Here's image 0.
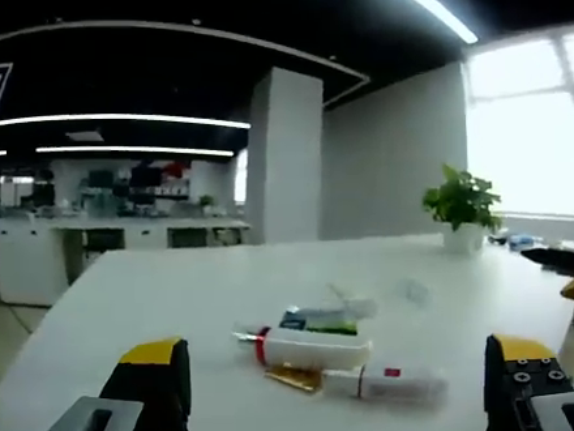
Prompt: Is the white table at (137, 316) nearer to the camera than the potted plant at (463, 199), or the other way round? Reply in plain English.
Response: Closer: the white table

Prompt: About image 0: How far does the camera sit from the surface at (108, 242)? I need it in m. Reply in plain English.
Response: Close to 2.56m.

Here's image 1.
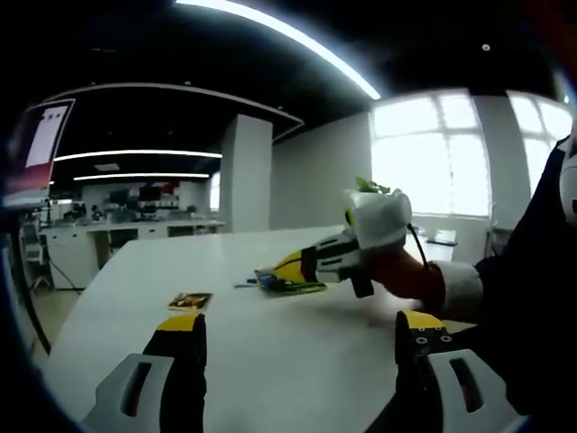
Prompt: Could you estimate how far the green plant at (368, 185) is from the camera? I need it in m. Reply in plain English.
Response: The camera is 1.21m from the green plant at (368, 185).

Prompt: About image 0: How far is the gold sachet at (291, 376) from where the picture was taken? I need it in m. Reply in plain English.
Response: The gold sachet at (291, 376) sits about 0.27m away.

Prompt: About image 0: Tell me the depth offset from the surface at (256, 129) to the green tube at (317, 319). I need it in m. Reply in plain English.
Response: Roughly -2.83m.

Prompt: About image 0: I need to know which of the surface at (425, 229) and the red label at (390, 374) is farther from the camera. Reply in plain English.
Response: The surface at (425, 229) is further.

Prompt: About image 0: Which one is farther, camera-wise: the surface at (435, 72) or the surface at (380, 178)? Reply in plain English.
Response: The surface at (380, 178) is deeper.

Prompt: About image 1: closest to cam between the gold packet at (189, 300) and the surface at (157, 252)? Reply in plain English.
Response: The gold packet at (189, 300), it seems.

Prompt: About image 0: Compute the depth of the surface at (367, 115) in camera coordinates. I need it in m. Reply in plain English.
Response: The camera is 3.45m from the surface at (367, 115).

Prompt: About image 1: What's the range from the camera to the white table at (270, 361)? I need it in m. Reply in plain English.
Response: 0.15m, roughly.

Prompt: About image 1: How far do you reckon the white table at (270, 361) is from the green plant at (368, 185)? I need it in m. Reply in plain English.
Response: The distance is about 1.24m.

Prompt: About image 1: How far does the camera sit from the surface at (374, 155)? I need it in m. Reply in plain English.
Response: Maybe 2.58m.

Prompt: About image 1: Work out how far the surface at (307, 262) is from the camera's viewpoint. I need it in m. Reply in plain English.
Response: Around 0.27m.

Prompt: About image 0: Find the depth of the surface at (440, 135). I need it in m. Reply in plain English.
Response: The depth is 2.50m.

